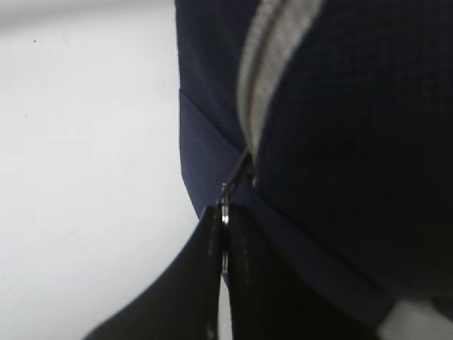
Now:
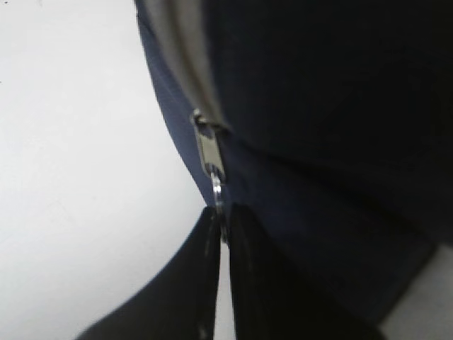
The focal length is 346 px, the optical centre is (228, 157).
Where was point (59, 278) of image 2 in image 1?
[72, 304]
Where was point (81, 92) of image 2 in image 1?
[100, 130]
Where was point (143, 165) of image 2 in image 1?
[154, 203]
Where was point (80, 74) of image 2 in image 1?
[100, 113]
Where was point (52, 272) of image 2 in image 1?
[65, 298]
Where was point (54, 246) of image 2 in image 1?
[69, 273]
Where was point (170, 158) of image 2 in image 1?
[179, 198]
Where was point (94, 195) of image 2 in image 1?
[108, 227]
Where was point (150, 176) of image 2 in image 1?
[160, 214]
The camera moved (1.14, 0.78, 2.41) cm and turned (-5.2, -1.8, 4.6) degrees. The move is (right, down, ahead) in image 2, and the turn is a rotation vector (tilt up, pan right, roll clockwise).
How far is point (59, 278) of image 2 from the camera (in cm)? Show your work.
Same point in image 1: (72, 304)
Lens distortion: small
With the camera's turn undone = (72, 304) rotated by (5.2, 1.8, -4.6) degrees = (100, 278)
Disparity in x = 100 − 59 = 41 px
Pixels from centre = 100 − 228 = -128 px
Depth = (focal length × move right − pixels from centre × move ahead) / disparity = (346 × 1.14 − (-128) × 2.41) / 41 = (394.44 − (-308.48)) / 41 = 702.92 / 41 = 17.1 cm
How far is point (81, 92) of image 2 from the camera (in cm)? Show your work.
Same point in image 1: (100, 130)
Lens distortion: small
With the camera's turn undone = (100, 130) rotated by (5.2, 1.8, -4.6) degrees = (108, 109)
Disparity in x = 108 − 81 = 27 px
Pixels from centre = 108 − 228 = -120 px
Depth = (focal length × move right − pixels from centre × move ahead) / disparity = (346 × 1.14 − (-120) × 2.41) / 27 = (394.44 − (-289.2)) / 27 = 683.64 / 27 = 25.3 cm
